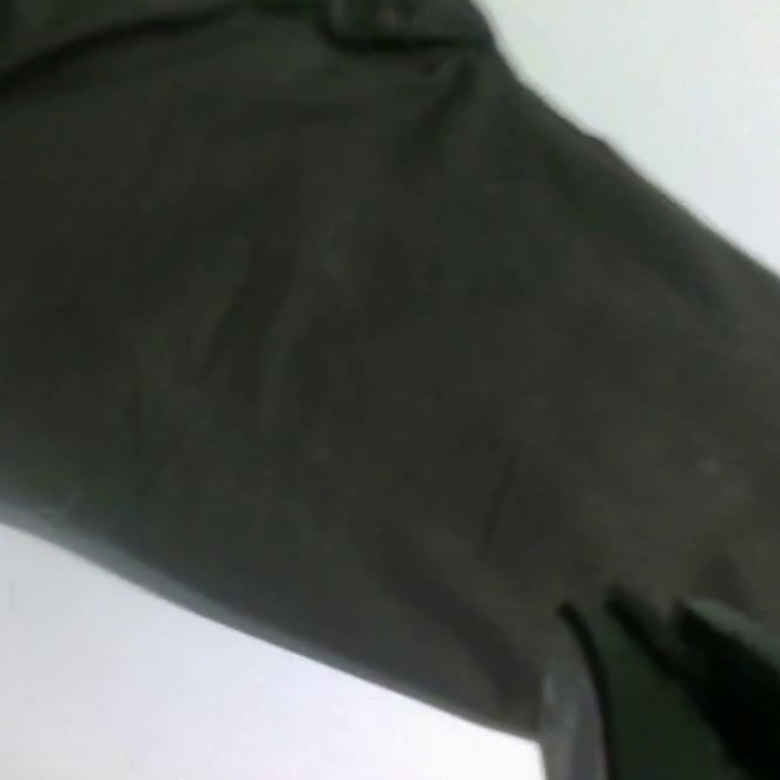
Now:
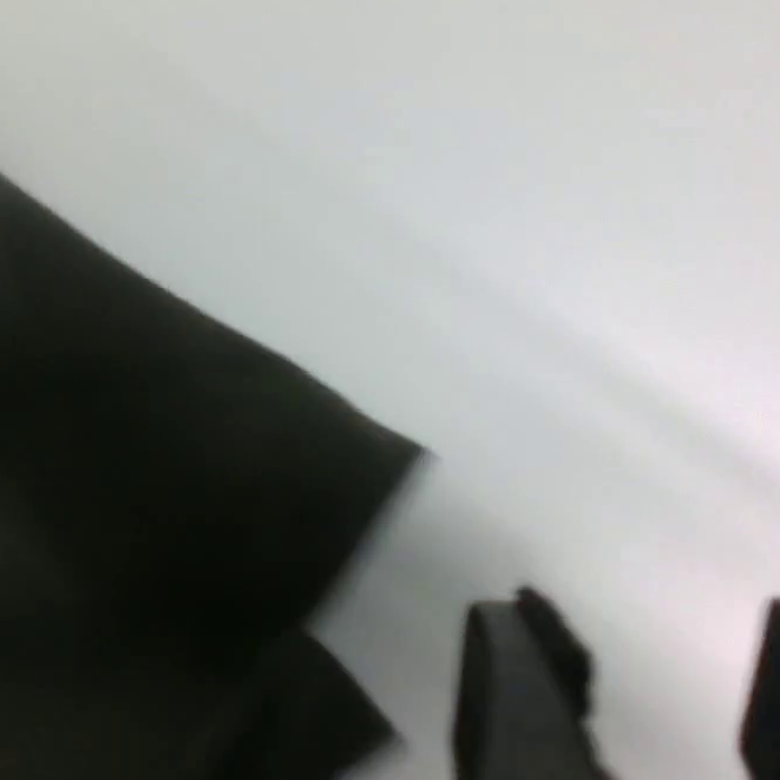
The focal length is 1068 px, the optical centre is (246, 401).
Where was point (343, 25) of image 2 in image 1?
out of view
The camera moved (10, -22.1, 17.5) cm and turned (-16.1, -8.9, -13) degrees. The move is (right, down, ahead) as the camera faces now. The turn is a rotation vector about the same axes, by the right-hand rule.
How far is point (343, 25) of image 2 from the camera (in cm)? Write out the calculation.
Match in image 1: out of view, so can't triangulate
Estimated depth ≈ 18.4 cm
